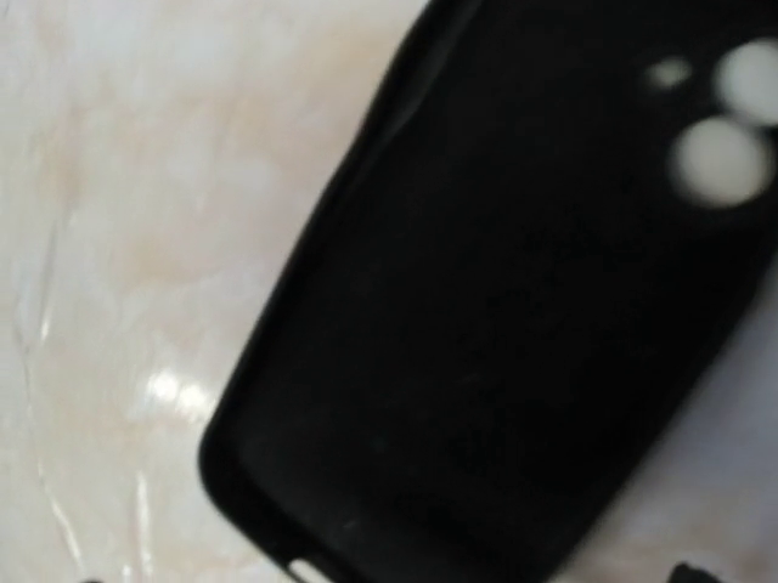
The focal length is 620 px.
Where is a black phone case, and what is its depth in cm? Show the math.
Location: (511, 316)
Opposite edges: (334, 180), (702, 374)
Apparent span = √((702 − 334)² + (374 − 180)²) = 416 px
True span ≈ 8.3 cm
Distance = focal length × true span / apparent span = 620 × 8.3 / 416 = 12.4 cm
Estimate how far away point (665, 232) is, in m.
0.105
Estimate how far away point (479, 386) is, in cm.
11.9
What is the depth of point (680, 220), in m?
0.105
